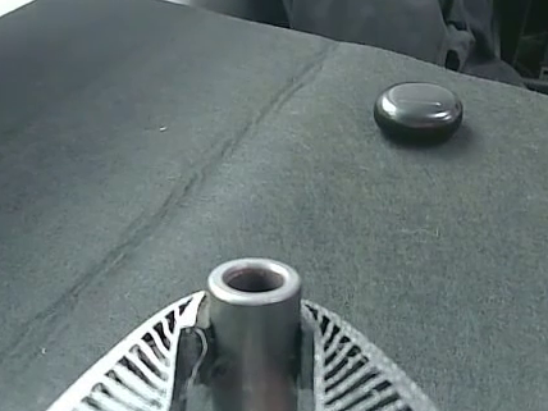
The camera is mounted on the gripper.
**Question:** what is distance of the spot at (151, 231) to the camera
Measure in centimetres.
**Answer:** Approximately 34 cm

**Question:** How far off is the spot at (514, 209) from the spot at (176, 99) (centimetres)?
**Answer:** Approximately 25 cm

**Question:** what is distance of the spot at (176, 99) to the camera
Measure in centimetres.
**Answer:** Approximately 44 cm

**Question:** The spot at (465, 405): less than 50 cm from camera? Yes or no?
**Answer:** Yes

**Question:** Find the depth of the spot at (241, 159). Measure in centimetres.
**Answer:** Approximately 38 cm

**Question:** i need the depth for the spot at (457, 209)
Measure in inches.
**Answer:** Approximately 13 in

